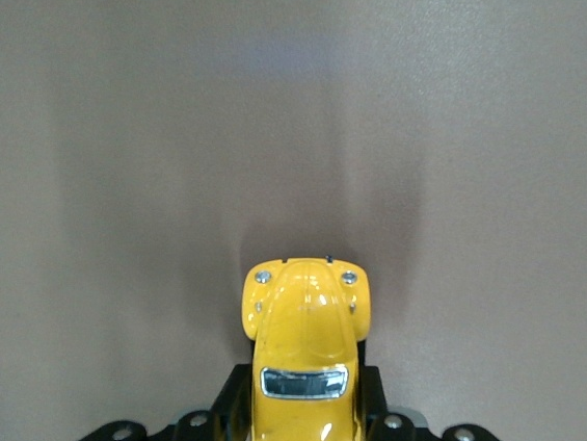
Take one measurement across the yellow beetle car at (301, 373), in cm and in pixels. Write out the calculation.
Real size ≈ 3.4 cm
Endpoints: (252, 373), (357, 373)
Apparent size = 357 − 252 = 105 px
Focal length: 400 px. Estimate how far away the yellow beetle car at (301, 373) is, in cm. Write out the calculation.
Depth = focal length × real size ÷ apparent size = 400 × 3.4 ÷ 105 = 13.0 cm
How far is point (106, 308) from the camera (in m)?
0.16
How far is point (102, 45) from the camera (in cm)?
14.2
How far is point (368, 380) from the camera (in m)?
0.14
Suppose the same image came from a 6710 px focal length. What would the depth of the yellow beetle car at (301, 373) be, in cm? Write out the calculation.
Depth = focal length × real size ÷ apparent size = 6710 × 3.4 ÷ 105 = 217.3 cm
